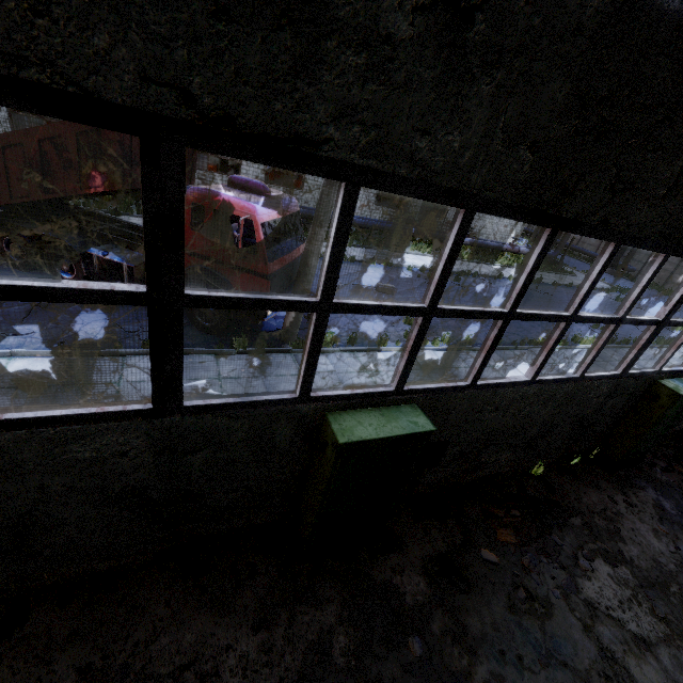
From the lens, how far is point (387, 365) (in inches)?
407

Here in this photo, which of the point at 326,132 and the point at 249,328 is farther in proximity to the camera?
the point at 249,328

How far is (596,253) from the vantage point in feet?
142

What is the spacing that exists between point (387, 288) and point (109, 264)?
10563mm

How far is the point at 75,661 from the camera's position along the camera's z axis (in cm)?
357

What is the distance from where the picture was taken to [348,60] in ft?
7.45

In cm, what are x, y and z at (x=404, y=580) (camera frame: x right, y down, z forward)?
(94, 352, 504)

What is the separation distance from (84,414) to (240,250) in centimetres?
575

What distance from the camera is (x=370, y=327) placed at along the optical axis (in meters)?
12.4

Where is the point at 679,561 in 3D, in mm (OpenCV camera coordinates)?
(6429, 4195, 6500)

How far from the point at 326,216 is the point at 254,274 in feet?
7.49

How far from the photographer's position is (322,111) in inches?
93.5

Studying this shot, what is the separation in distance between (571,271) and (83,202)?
37.2 m

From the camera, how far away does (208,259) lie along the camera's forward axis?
831 cm

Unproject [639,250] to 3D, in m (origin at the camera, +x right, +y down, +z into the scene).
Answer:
(35.57, -10.88, 40.72)

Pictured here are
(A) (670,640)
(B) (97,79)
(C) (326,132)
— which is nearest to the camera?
(B) (97,79)

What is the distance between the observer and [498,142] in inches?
118

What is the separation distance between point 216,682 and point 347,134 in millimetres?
5505

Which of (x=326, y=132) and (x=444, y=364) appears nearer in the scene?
(x=326, y=132)

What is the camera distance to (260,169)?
77.3ft

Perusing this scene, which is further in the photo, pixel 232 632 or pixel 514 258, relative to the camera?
pixel 514 258

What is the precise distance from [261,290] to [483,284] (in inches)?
678

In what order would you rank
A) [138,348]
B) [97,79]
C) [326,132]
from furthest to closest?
[138,348]
[326,132]
[97,79]
